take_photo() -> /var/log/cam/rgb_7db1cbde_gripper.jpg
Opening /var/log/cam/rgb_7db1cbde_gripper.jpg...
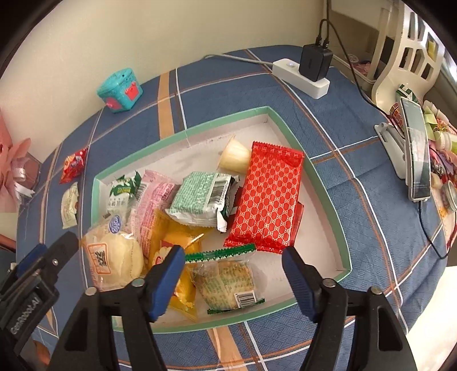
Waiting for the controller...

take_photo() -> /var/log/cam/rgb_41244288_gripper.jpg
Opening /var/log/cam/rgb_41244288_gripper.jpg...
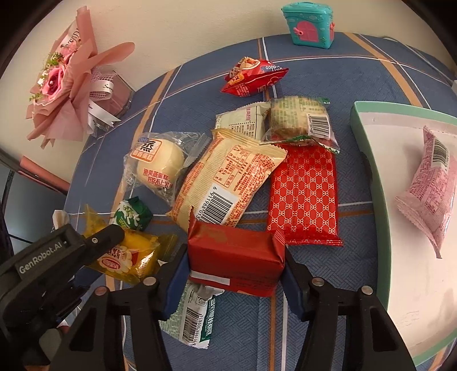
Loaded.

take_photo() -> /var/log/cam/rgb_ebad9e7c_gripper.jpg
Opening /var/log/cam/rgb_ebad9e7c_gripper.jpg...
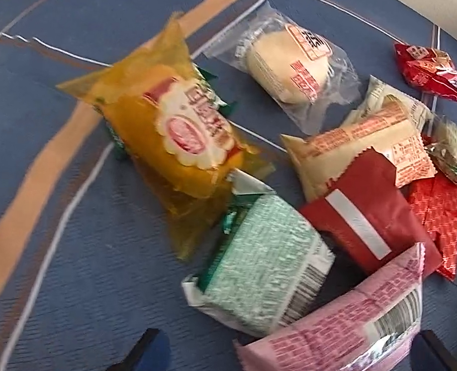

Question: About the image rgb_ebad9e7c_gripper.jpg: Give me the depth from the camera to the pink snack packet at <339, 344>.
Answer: 99 mm.

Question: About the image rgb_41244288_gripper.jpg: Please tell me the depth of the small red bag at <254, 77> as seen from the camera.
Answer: 145 mm.

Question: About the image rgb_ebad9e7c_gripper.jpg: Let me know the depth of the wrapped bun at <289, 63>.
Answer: 177 mm.

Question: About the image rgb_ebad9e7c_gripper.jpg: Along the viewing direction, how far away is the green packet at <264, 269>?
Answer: 131 mm.

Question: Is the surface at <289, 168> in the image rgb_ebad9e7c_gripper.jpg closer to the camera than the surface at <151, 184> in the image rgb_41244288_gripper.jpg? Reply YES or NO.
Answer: NO.

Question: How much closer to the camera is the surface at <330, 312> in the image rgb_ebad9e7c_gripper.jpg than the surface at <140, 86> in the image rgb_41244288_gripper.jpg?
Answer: 262 mm.

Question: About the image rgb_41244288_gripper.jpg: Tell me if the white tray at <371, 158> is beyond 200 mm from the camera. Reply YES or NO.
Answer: NO.

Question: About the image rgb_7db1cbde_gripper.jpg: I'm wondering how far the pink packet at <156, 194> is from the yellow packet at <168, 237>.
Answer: 55 mm.

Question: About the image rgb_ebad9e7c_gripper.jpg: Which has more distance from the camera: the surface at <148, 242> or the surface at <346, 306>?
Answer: The surface at <148, 242>.

